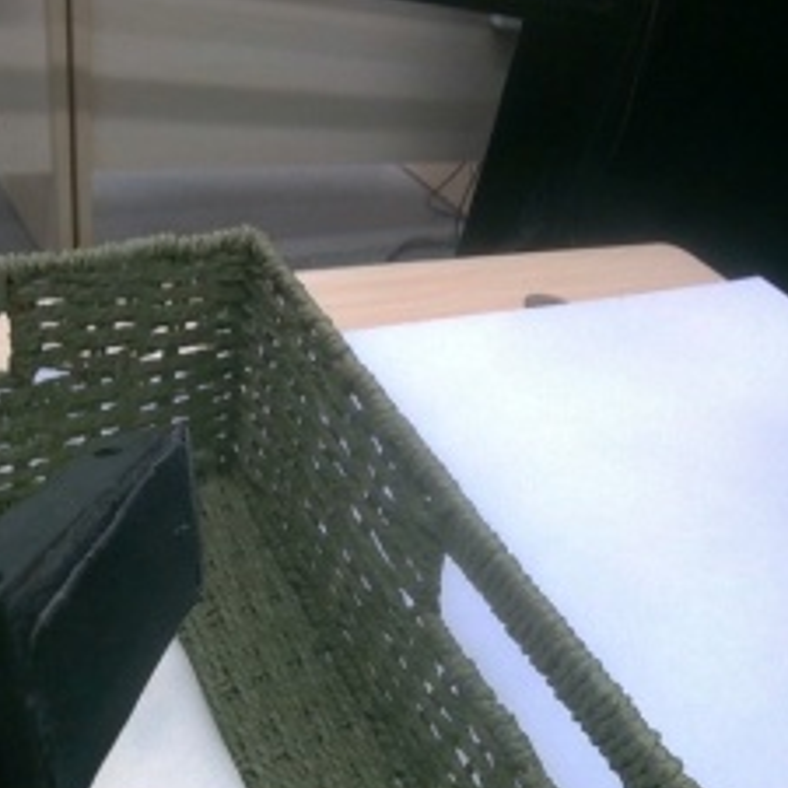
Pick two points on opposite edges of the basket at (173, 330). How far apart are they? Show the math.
True size ~ 16.9 cm
Edge pixels: (213, 236), (213, 716)
Size in the image = 716 - 236 = 480 px
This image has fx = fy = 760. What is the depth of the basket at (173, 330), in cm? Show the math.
Depth = focal length * true size / size in the image = 760 * 16.9 / 480 = 26.8 cm
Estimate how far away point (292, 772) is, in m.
0.247
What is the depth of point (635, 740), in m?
0.161
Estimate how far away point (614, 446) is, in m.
0.450
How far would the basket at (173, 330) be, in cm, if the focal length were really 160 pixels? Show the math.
Depth = focal length * true size / size in the image = 160 * 16.9 / 480 = 5.6 cm
